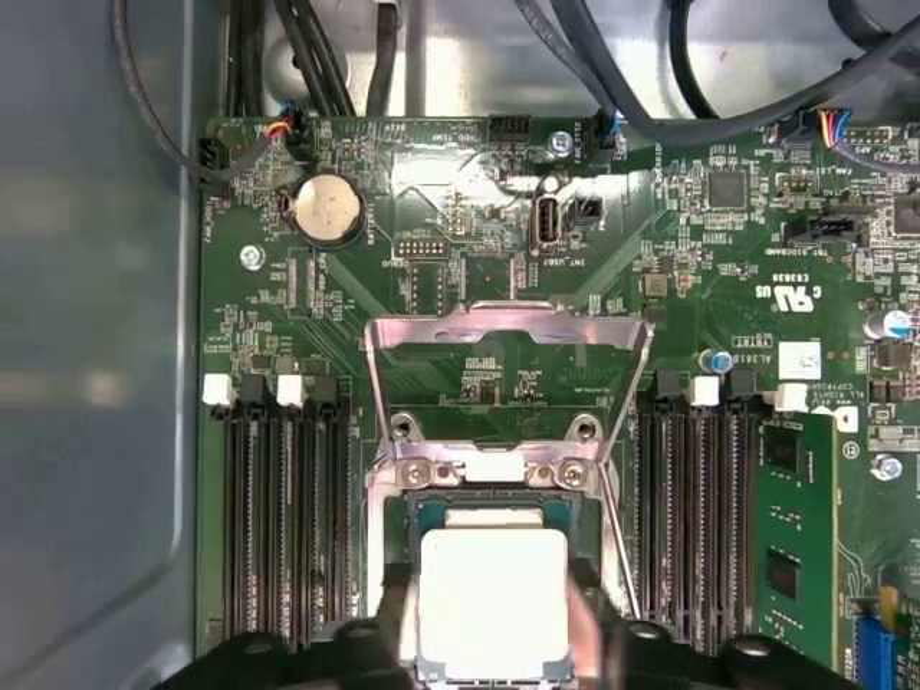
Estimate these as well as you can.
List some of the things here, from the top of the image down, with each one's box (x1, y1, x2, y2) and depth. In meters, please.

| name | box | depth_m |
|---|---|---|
| black cable | [668, 0, 719, 119] | 0.181 |
| black cable | [552, 0, 920, 147] | 0.125 |
| black cable | [293, 0, 356, 116] | 0.186 |
| black cable | [275, 0, 335, 116] | 0.186 |
| black cable | [515, 0, 615, 114] | 0.125 |
| black cable | [240, 0, 264, 116] | 0.189 |
| black cable | [224, 0, 244, 116] | 0.190 |
| black cable | [367, 4, 400, 116] | 0.191 |
| green motherboard | [197, 116, 920, 677] | 0.162 |
| black cable | [832, 141, 920, 175] | 0.159 |
| black USB port | [533, 196, 561, 247] | 0.163 |
| metal CPU socket bracket | [365, 302, 654, 617] | 0.169 |
| cylindrical capacitor | [864, 310, 910, 339] | 0.167 |
| cylindrical capacitor | [699, 349, 733, 375] | 0.173 |
| black RAM slot | [322, 401, 349, 621] | 0.171 |
| black RAM slot | [286, 411, 315, 647] | 0.170 |
| black RAM slot | [233, 418, 250, 634] | 0.171 |
| blue connector | [855, 617, 897, 690] | 0.165 |

